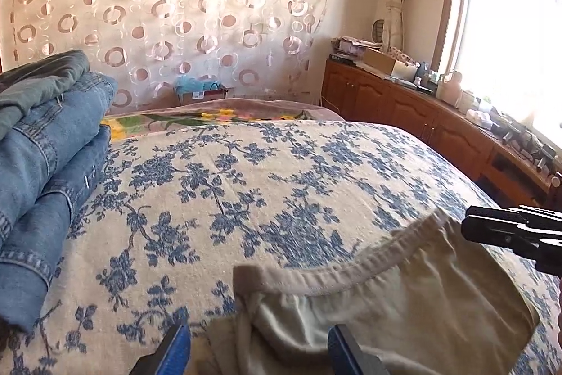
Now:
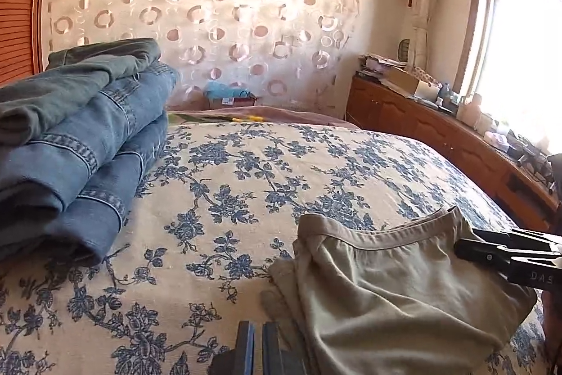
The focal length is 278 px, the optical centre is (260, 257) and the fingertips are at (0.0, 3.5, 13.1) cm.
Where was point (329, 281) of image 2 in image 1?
[274, 347]
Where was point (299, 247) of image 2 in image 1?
[238, 304]
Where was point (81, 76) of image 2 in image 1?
out of view
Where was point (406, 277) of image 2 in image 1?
[379, 321]
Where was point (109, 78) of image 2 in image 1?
[21, 112]
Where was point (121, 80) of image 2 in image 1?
[41, 108]
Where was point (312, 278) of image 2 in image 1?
[255, 343]
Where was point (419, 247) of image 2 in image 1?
[400, 271]
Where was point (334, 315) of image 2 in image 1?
out of view
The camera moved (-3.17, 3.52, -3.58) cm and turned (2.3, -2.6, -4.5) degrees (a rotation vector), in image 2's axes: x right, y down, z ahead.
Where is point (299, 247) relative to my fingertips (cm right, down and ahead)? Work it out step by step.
In image 1: (238, 304)
Lens distortion: small
Without the rotation = (238, 304) rotated by (-2.3, 2.6, 4.5) degrees = (246, 314)
Disparity in y = 314 − 247 = 67 px
Pixels from centre = 314 − 257 = 57 px
Depth = (focal length × move down − pixels from centre × move ahead) ÷ disparity = (278 × 3.52 − 57 × (-3.58)) ÷ 67 = (978.56 − (-204.06)) ÷ 67 = 1182.62 ÷ 67 = 17.7 cm
Right of the camera = (x − centre x) × depth ÷ focal length = (299 − 260) × 17.7 ÷ 278 = 2.5 cm
Down from the camera = (y − centre y) × depth ÷ focal length = (247 − 257) × 17.7 ÷ 278 = -0.6 cm
Offset = (right, down, depth) − fingertips = (2.5, -0.6, 17.7) − (0.0, 3.5, 13.1) = (2.5, -4.1, 4.6) cm
Between the fingers? no
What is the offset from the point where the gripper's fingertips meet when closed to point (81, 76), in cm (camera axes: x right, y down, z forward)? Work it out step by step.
In image 1: out of view, so can't triangulate
Depth by eye ≈ 13.8 cm
Right of the camera ≈ -13.2 cm
Down from the camera ≈ -13.3 cm
Offset = (right, down, depth) − fingertips = (-13.2, -13.3, 13.8) − (0.0, 3.5, 13.1) = (-13.2, -16.8, 0.7) cm
Between the fingers? no
